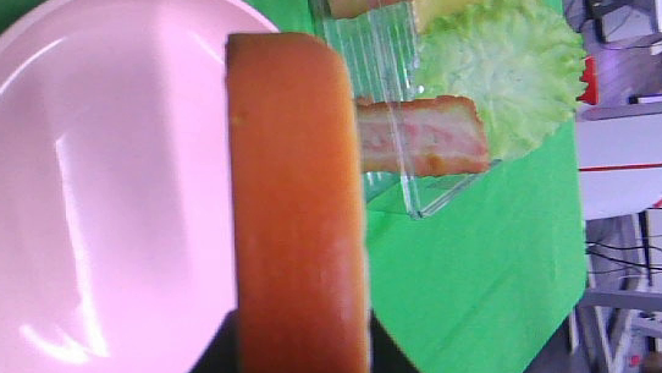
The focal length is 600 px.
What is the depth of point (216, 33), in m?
0.286
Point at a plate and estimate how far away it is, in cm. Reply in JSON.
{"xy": [73, 274], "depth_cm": 24.0}
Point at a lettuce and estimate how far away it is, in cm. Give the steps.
Position in the image: (508, 54)
Opposite edges: (444, 16), (565, 120)
Size in the image = sqrt((565 - 444)**2 + (120 - 16)**2) = 160 px
Actual size ~ 11.2 cm
Distance = focal length * actual size / size in the image = 600 * 11.2 / 160 = 42.0 cm
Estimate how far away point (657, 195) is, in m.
1.733
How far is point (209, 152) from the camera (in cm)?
29.3
